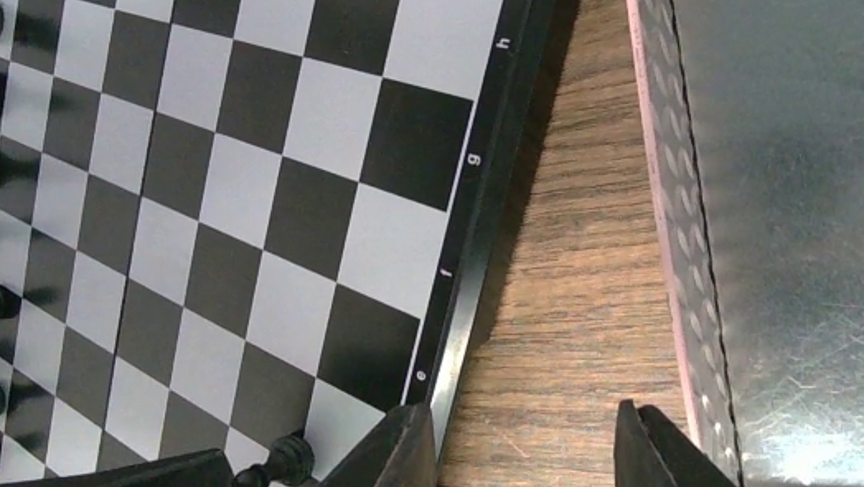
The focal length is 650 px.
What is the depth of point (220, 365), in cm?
21.9
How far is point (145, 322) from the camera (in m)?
0.235
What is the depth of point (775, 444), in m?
0.157
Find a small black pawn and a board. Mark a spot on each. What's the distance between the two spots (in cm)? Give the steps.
Small black pawn: at (291, 461), depth ≈ 19.8 cm
Board: at (254, 134), depth ≈ 20.9 cm
Difference in the image plane ≈ 10.4 cm
Depth difference = 20.9 − 19.8 = 1.1 cm
Straight-line distance = √(difference in the image plane² + depth difference²) = √(10.4² + 1.1²) = 10.5 cm
